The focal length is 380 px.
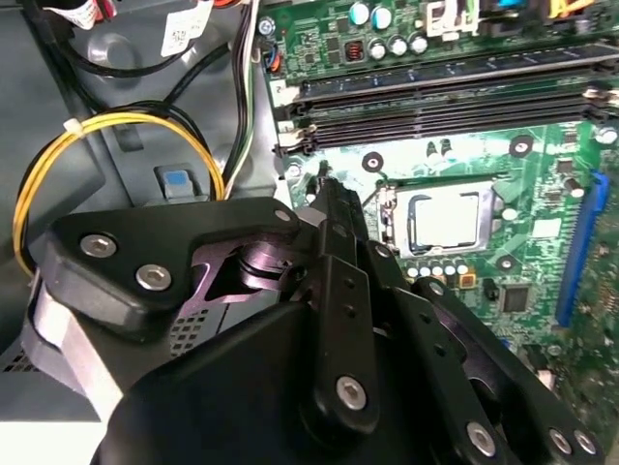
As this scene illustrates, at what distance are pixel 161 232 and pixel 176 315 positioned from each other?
20 millimetres

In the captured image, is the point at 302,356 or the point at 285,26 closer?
the point at 302,356

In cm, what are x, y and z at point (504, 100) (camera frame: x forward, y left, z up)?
(18.0, -9.3, 6.2)

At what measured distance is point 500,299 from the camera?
0.249 meters

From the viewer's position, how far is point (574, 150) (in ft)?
0.628

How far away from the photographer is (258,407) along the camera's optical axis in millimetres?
62

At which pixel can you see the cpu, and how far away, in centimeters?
(445, 218), 21.5 centimeters

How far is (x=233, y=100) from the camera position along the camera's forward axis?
0.681 feet

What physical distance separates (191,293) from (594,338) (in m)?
0.227

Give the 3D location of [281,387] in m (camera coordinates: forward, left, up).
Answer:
(0.067, 0.005, -0.028)

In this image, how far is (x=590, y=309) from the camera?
209 millimetres

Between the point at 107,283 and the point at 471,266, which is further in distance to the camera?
the point at 471,266

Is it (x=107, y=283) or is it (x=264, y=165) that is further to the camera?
(x=264, y=165)

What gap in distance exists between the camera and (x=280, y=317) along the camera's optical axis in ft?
0.272

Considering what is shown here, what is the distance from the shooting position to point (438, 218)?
215mm

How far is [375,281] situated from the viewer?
0.363 ft

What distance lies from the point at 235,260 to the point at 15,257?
116mm
